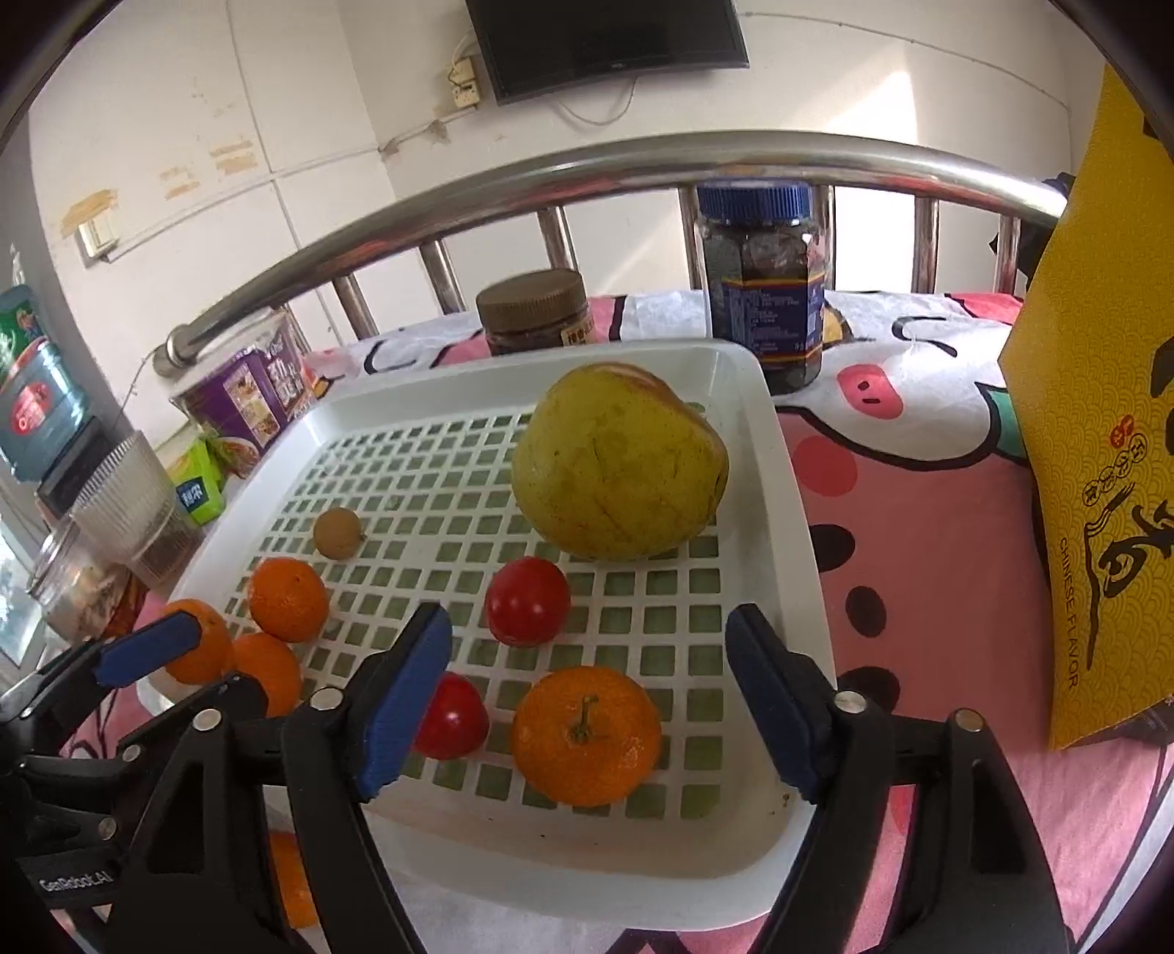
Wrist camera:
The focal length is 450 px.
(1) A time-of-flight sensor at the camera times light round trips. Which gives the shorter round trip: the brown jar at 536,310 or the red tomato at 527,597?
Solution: the red tomato
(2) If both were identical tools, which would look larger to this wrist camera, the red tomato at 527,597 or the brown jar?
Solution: the red tomato
